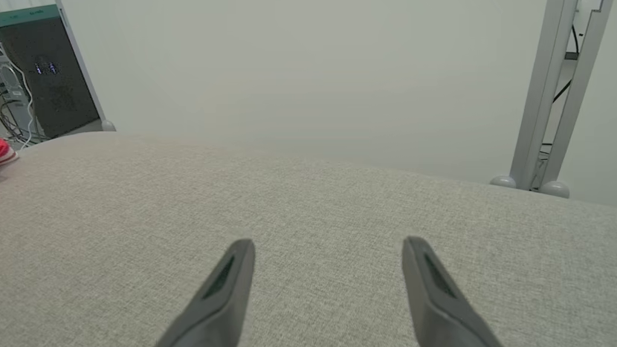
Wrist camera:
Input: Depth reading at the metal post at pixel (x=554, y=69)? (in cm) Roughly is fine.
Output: 48 cm.
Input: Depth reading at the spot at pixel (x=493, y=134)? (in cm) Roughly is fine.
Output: 54 cm.
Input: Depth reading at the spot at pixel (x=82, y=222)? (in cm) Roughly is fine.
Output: 28 cm.
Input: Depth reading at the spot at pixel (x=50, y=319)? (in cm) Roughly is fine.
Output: 19 cm.
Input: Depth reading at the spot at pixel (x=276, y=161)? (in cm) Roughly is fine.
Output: 37 cm.
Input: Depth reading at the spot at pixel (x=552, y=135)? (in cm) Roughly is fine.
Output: 51 cm.
